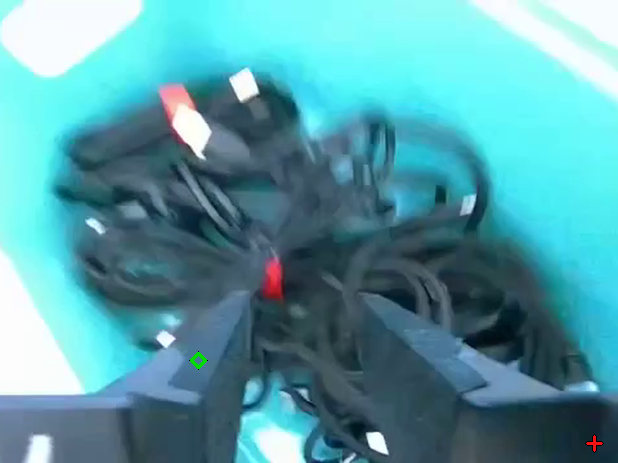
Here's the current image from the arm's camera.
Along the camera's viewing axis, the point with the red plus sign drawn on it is 4.1 centimeters out.
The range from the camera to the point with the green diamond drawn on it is 6.6 centimeters.
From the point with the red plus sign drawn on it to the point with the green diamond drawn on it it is 5.1 centimeters.
